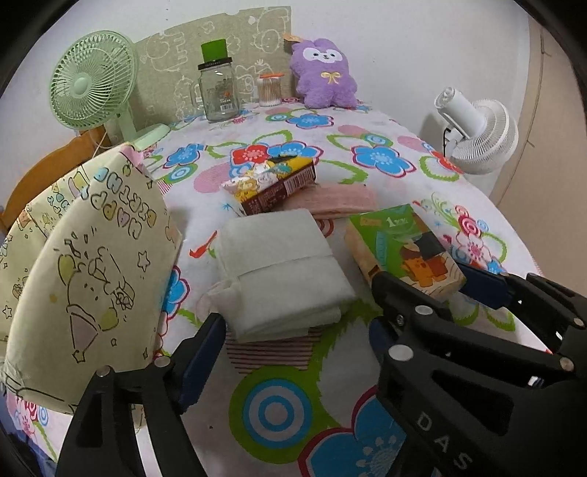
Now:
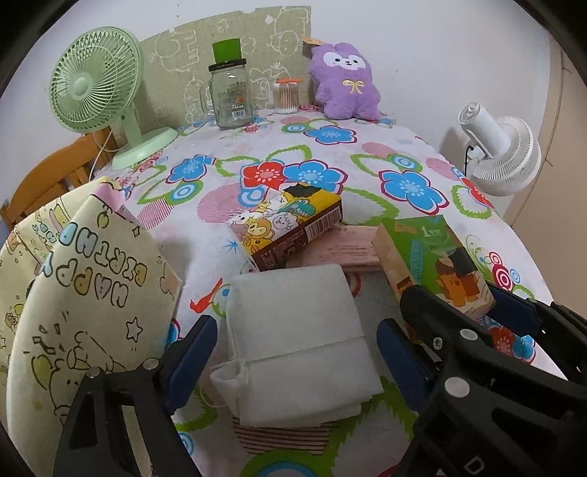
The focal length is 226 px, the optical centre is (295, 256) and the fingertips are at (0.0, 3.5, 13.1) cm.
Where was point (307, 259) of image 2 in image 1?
[287, 208]
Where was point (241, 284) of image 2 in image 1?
[233, 224]
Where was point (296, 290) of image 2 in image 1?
[277, 224]
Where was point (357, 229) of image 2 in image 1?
[330, 186]
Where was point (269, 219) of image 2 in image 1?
[255, 178]
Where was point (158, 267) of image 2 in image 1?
[164, 217]
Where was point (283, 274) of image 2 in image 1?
[266, 215]
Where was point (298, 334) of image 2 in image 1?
[279, 253]
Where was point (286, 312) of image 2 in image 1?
[269, 239]
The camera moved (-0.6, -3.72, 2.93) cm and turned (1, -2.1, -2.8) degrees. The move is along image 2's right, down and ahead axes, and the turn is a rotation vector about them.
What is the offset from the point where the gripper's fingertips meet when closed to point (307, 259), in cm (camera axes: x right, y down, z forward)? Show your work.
Same point in image 1: (287, 208)
Lens distortion: small
With the camera's turn undone = (287, 208) rotated by (-1, 2.1, 2.8) degrees = (298, 212)
Disparity in y = 212 - 259 = -47 px
Pixels from centre = 212 - 256 = -44 px
Depth = (focal length × move down - pixels from centre × move ahead) / disparity = (226 × (-3.72) - (-44) × 2.93) / (-47) = (-840.72 - (-128.92)) / (-47) = -711.8 / (-47) = 15.1 cm
Right of the camera = (x - centre x) × depth / focal length = (307 - 295) × 15.1 / 226 = 0.8 cm
Down from the camera = (y - centre y) × depth / focal length = (259 - 256) × 15.1 / 226 = 0.2 cm
From the fingertips = (right, down, depth) - fingertips = (0.8, 0.2, 15.1) - (0.0, 3.5, 13.1) = (0.8, -3.3, 2.0) cm
Between the fingers? no
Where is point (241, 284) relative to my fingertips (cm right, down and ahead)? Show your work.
Same point in image 1: (233, 224)
Lens distortion: small
With the camera's turn undone = (233, 224) rotated by (-1, 2.1, 2.8) degrees = (243, 226)
Disparity in y = 226 - 284 = -58 px
Pixels from centre = 226 - 256 = -30 px
Depth = (focal length × move down - pixels from centre × move ahead) / disparity = (226 × (-3.72) - (-30) × 2.93) / (-58) = (-840.72 - (-87.9)) / (-58) = -752.82 / (-58) = 13.0 cm
Right of the camera = (x - centre x) × depth / focal length = (241 - 295) × 13.0 / 226 = -3.1 cm
Down from the camera = (y - centre y) × depth / focal length = (284 - 256) × 13.0 / 226 = 1.6 cm
From the fingertips = (right, down, depth) - fingertips = (-3.1, 1.6, 13.0) - (0.0, 3.5, 13.1) = (-3.1, -1.9, -0.1) cm
Between the fingers? maybe
